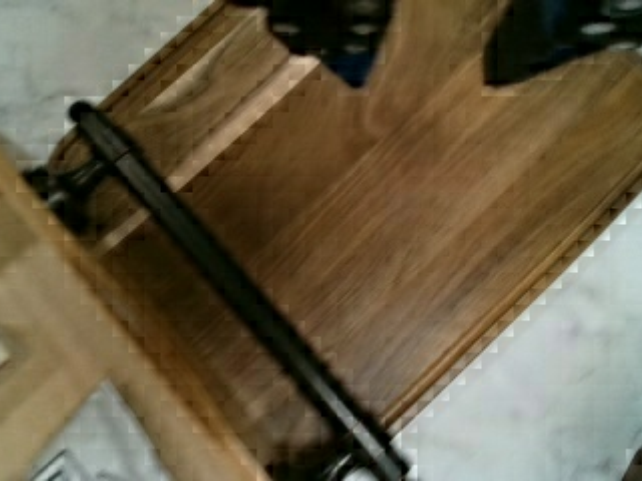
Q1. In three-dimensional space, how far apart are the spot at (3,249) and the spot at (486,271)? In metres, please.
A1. The distance is about 0.330 m.

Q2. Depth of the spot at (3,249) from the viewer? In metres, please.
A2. I'd say 0.419 m.

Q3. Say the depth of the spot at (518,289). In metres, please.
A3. I'd say 0.421 m.

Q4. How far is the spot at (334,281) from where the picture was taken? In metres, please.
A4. Its depth is about 0.425 m.

